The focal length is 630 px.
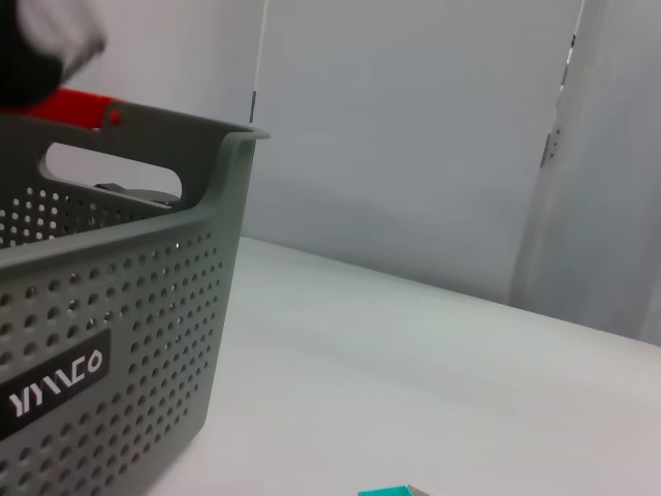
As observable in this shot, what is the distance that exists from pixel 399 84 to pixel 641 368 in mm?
437

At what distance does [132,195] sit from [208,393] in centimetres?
17.5

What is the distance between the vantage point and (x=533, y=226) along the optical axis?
80.6 cm

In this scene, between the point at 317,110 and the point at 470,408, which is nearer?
the point at 470,408

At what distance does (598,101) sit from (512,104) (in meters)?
0.110

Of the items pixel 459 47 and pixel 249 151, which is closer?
pixel 249 151

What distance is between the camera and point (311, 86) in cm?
84.5

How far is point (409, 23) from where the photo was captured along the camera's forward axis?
0.795 m

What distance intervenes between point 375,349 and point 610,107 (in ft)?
1.551

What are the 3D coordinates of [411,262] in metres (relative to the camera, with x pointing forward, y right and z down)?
(0.850, 0.118, 0.014)

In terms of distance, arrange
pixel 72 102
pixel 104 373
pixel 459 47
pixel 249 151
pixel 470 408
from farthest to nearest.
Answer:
pixel 459 47, pixel 470 408, pixel 72 102, pixel 249 151, pixel 104 373

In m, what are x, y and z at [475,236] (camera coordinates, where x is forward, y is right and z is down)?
(0.820, 0.197, -0.021)

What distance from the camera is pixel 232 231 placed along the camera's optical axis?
35.4cm

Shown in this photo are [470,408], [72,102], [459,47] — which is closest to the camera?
[72,102]

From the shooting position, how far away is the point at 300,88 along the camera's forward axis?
850 mm

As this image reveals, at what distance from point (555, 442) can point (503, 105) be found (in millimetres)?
454

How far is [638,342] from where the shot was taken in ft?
2.397

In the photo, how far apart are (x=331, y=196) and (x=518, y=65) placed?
0.288 metres

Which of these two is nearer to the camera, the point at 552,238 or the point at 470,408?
the point at 470,408

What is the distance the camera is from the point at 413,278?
0.854 metres

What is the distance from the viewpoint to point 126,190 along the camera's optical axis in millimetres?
493

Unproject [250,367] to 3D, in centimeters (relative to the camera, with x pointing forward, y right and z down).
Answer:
(49.9, -5.8, 9.1)

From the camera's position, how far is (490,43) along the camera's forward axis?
77.3cm
